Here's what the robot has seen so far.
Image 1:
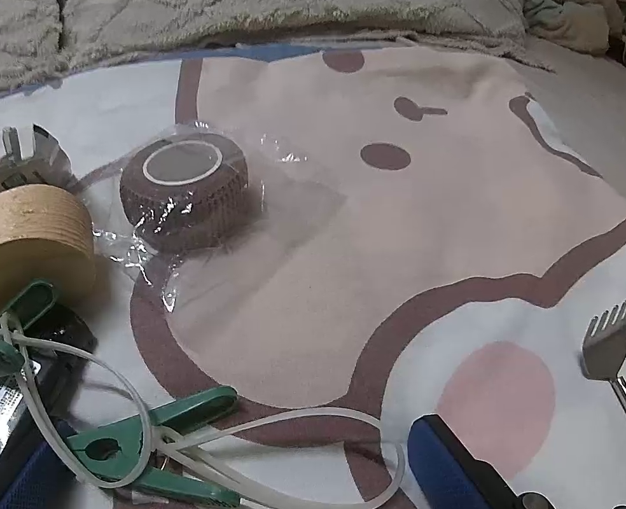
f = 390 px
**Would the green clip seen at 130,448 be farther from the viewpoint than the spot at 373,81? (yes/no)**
No

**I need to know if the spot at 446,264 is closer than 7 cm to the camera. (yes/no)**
No

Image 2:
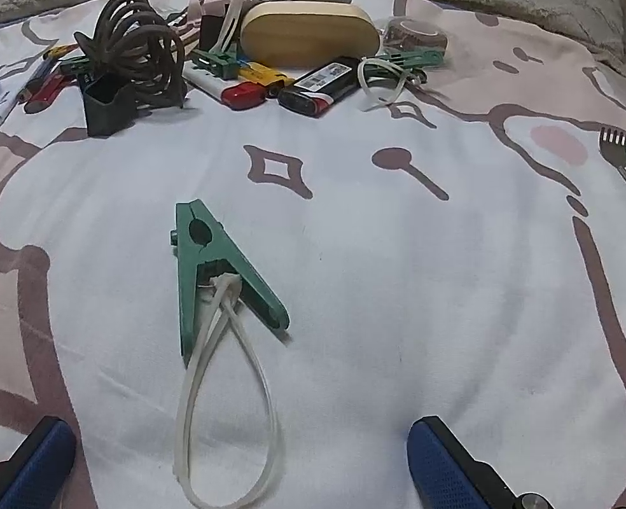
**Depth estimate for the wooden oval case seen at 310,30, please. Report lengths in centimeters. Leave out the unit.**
22

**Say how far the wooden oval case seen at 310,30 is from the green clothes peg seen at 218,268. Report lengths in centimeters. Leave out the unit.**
19

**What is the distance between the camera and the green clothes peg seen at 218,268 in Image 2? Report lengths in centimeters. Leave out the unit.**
11

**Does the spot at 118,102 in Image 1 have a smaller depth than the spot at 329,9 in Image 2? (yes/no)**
Yes

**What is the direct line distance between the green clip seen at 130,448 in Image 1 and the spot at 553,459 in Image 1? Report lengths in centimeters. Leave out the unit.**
11

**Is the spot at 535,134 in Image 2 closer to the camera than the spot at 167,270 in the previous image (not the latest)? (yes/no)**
No

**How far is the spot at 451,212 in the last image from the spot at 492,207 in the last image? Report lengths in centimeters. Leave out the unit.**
2

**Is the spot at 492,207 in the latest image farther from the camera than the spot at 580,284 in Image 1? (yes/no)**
Yes

